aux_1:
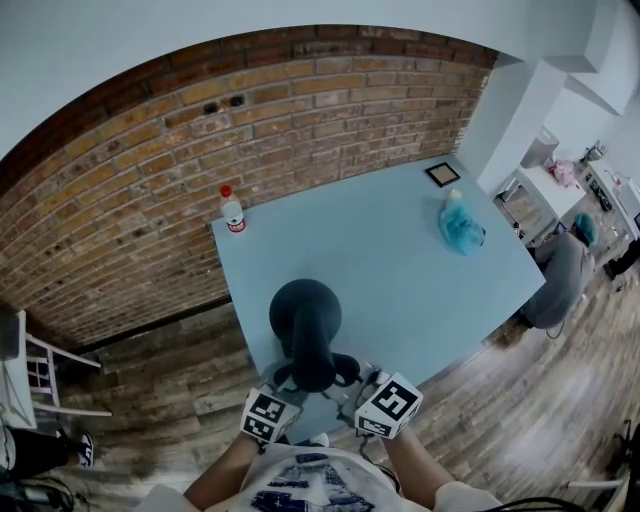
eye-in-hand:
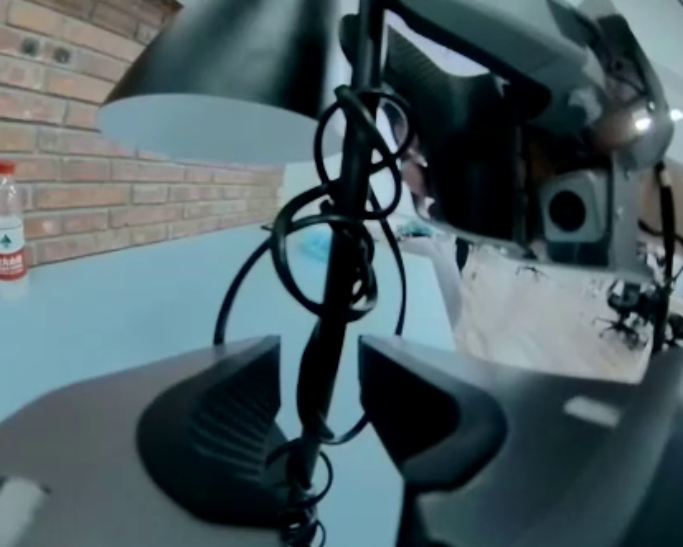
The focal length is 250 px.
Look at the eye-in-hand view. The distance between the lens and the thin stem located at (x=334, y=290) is 11 cm.
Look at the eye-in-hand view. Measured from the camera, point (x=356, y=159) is 9 cm away.
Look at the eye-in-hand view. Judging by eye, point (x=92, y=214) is 39 cm from the camera.
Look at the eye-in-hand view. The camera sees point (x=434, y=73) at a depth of 9 cm.
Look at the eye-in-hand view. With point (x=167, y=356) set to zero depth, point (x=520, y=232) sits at -19 cm.
